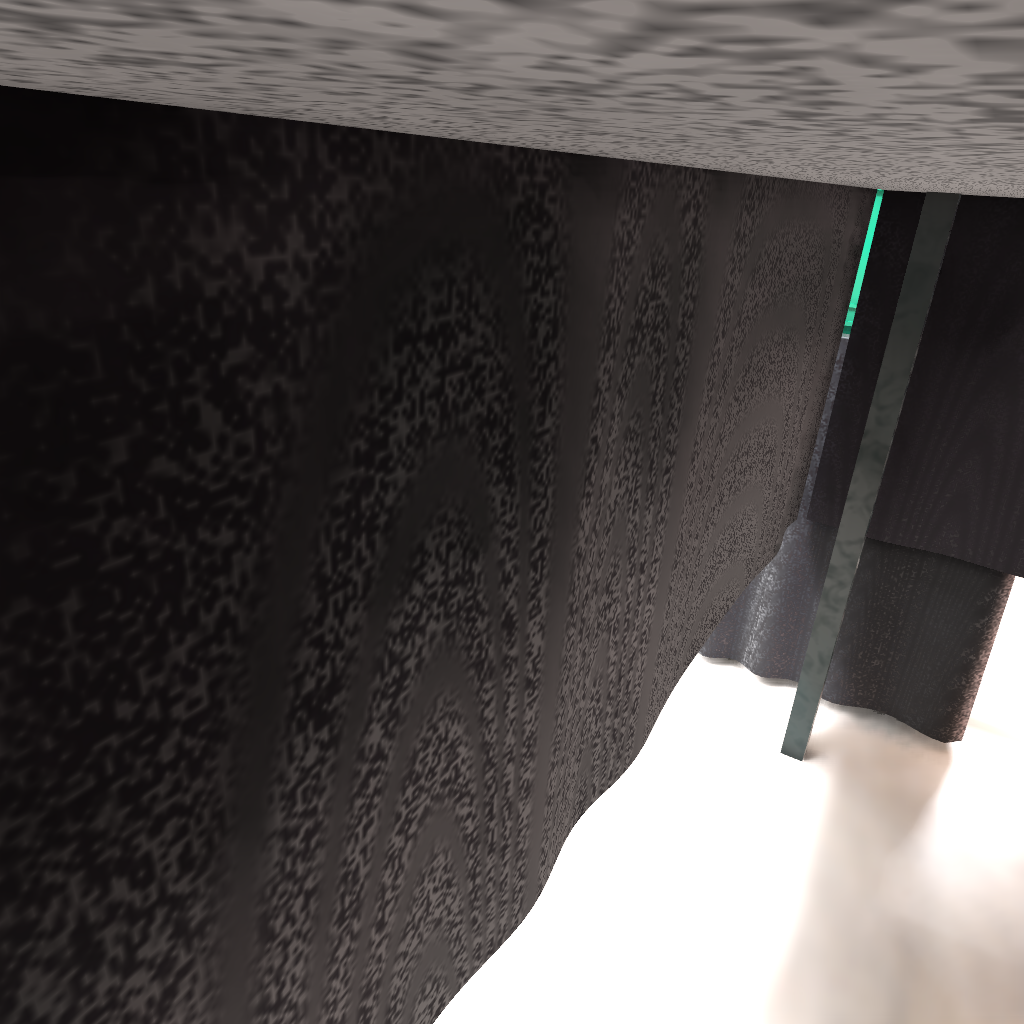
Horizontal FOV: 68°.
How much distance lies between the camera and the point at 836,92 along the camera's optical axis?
0.210 feet

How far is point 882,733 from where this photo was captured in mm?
1110

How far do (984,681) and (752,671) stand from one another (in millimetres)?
405

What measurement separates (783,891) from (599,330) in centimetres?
77.3

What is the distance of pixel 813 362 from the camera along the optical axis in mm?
824

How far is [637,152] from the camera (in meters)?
0.221

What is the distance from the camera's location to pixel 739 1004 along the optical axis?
28.71 inches

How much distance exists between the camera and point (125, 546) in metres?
0.163

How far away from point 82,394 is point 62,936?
12.7 cm

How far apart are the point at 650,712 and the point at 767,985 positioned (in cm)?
36.9

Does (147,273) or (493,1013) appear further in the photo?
(493,1013)

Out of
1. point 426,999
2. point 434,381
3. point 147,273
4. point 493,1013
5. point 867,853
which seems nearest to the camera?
point 147,273

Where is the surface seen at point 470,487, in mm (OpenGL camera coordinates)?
(-16, 9, -283)

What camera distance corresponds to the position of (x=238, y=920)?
9.07 inches

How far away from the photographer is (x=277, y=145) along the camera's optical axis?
0.169 m

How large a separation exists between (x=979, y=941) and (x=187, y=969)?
0.901m

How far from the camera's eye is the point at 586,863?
2.852ft

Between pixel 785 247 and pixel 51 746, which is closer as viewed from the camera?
pixel 51 746

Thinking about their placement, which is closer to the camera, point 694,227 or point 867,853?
point 694,227

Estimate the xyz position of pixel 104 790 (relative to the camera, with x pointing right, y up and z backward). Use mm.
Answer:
(-95, -65, -175)

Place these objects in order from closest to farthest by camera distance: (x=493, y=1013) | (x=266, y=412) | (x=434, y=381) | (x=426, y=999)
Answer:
(x=266, y=412), (x=434, y=381), (x=426, y=999), (x=493, y=1013)

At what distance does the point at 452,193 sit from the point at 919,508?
934 mm

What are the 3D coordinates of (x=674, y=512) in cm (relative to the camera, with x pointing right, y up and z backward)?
(11.1, 0.0, -51.3)
